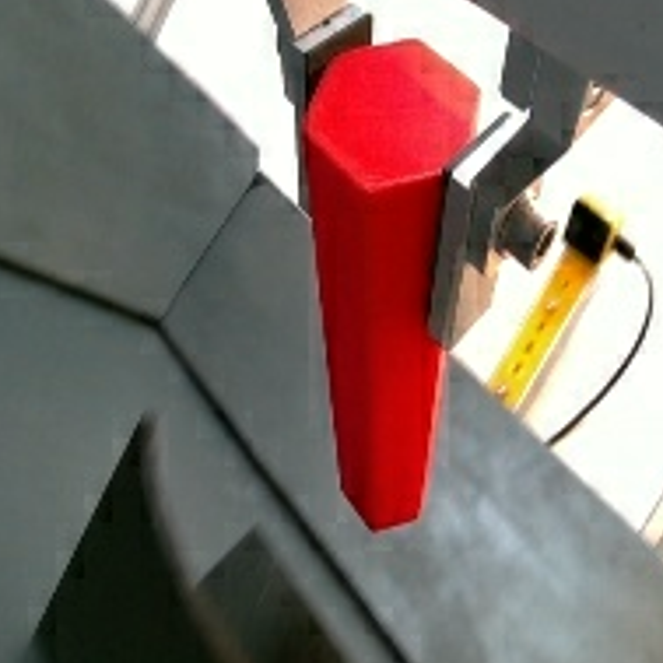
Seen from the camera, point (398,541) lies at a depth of 40.2 cm.
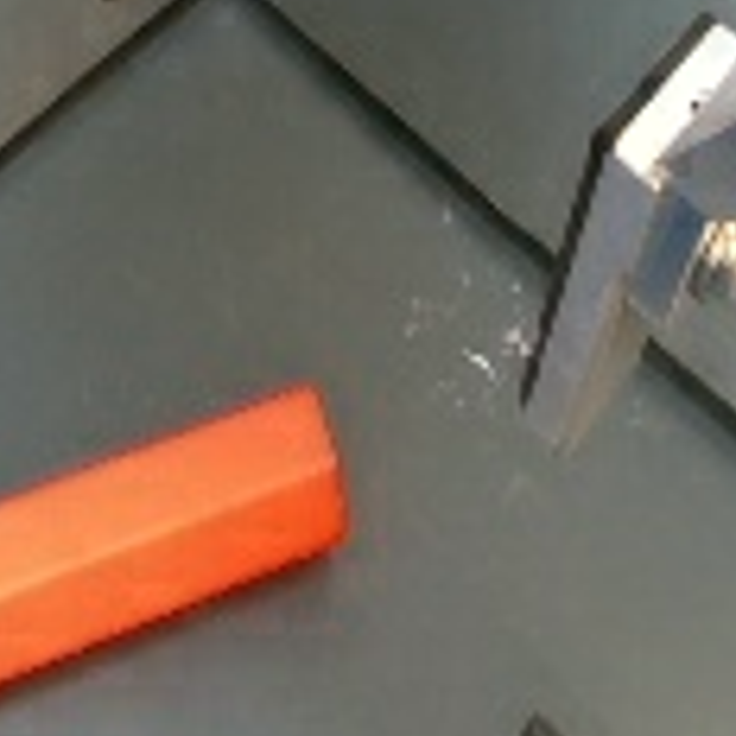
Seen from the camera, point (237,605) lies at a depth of 30.4 cm.
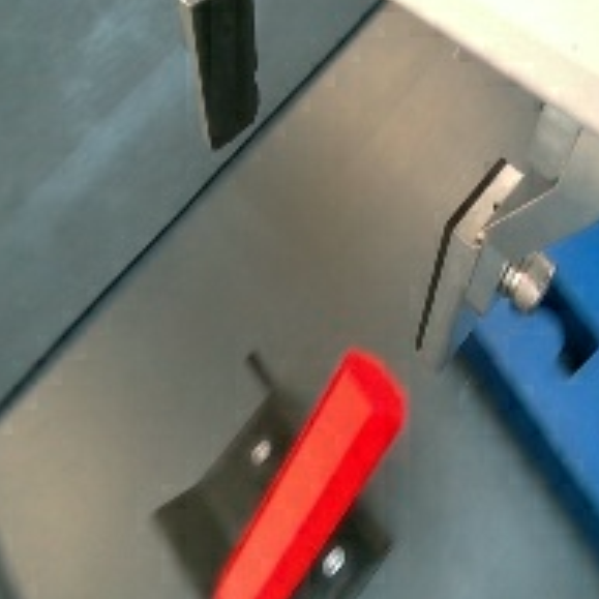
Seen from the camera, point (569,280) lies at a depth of 31.2 cm.
